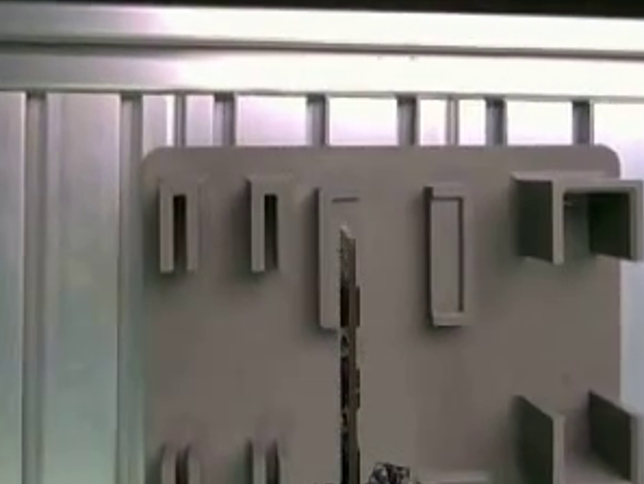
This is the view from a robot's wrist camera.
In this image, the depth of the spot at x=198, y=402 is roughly 14.5 in.
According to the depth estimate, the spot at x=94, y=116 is 14.1 in from the camera.
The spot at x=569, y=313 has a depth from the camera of 15.0 in.
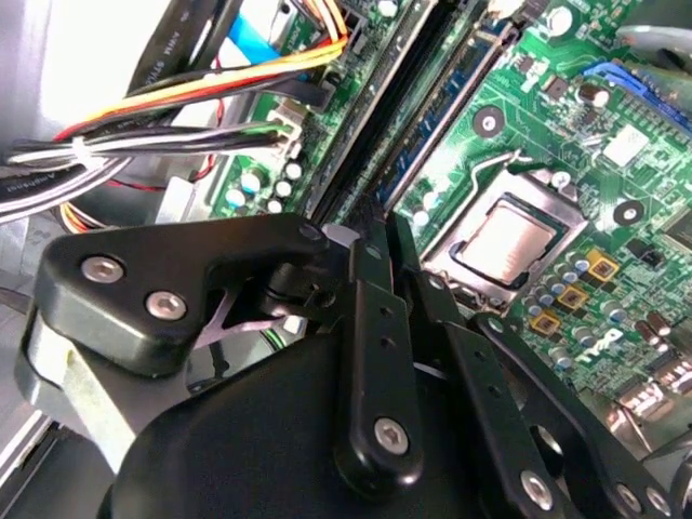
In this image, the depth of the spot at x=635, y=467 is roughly 3.5 in.
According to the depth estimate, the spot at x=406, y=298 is 4.9 in from the camera.
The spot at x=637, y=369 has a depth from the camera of 9.0 in.
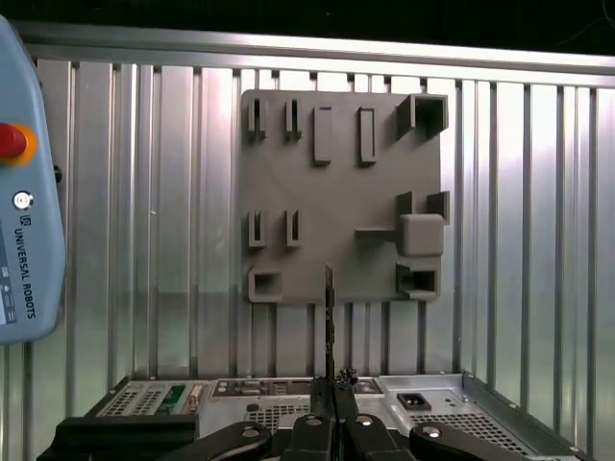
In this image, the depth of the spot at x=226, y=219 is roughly 15.2 in.
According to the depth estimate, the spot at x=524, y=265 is 16.3 in from the camera.
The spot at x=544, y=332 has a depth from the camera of 16.4 in.
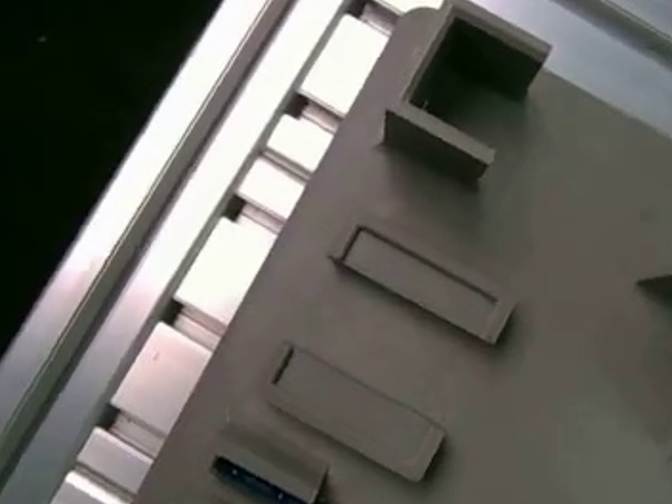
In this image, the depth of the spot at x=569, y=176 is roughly 9.4 in.
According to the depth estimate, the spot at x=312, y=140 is 10.0 in from the camera.
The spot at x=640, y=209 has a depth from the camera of 9.3 in.
